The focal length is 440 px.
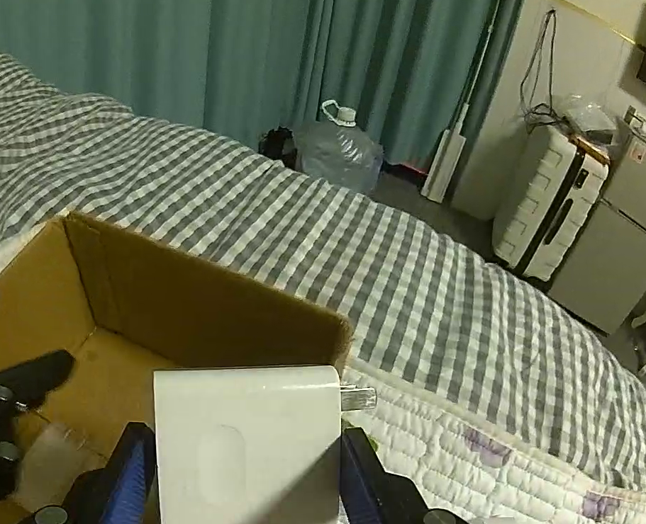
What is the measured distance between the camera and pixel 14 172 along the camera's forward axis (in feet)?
1.280

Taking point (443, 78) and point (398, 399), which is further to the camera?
point (443, 78)

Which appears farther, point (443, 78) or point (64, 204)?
point (443, 78)

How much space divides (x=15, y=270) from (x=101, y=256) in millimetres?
56

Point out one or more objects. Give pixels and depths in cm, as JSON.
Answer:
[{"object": "white floral quilt", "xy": [530, 483], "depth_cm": 26.5}, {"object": "open brown cardboard box", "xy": [247, 306], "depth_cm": 22.4}, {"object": "larger white charger", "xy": [247, 454], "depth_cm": 10.2}]

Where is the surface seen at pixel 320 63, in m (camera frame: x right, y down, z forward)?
(0.023, -0.976, 2.002)

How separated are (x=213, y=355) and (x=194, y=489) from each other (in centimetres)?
16.8

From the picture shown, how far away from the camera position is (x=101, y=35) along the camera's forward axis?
95.4 cm

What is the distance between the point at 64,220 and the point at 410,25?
6.482 feet

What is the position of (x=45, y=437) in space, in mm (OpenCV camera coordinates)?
(-178, 112, 227)

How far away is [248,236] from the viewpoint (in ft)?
1.275

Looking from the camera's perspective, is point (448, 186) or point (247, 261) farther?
point (448, 186)

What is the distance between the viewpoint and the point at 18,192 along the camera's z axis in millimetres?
356

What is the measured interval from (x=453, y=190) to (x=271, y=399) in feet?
6.973

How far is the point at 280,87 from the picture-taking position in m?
1.951

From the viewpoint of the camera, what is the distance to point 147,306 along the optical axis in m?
0.256

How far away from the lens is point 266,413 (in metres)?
0.106

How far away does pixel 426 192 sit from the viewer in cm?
211.6
